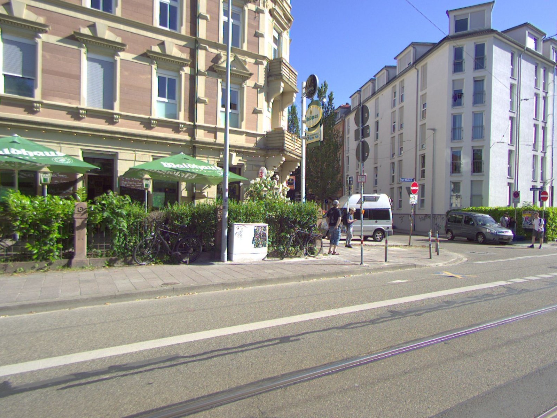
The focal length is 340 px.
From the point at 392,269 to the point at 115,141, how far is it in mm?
11373

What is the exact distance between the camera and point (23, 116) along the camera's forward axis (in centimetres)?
1203

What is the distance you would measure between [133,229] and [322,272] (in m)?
5.00

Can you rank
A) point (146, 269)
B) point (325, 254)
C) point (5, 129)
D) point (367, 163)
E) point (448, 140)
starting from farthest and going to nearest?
1. point (367, 163)
2. point (448, 140)
3. point (5, 129)
4. point (325, 254)
5. point (146, 269)

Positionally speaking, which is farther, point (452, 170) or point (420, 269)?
point (452, 170)

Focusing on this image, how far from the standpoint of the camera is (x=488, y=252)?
14.1m

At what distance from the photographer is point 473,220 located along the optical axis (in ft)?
67.0

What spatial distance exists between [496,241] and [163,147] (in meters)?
18.7

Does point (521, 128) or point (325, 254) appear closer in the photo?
point (325, 254)

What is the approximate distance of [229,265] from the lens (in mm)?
8709

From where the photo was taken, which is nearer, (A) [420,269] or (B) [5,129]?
(A) [420,269]

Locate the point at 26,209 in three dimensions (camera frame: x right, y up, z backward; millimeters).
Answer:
(-5493, -6, -7395)

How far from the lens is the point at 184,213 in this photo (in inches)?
364

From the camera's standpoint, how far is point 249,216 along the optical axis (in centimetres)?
1019

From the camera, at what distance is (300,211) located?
11.1 meters

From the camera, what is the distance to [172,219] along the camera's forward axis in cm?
912

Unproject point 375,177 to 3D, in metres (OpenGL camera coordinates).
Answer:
(11.63, 3.64, -41.27)

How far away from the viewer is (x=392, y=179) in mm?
37340

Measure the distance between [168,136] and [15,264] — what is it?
833cm

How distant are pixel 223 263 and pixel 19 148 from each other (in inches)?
251

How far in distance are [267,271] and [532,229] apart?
54.4 ft

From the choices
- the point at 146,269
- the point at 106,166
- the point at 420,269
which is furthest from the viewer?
the point at 106,166

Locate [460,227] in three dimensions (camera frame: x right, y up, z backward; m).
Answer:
(11.23, -1.12, -21.40)
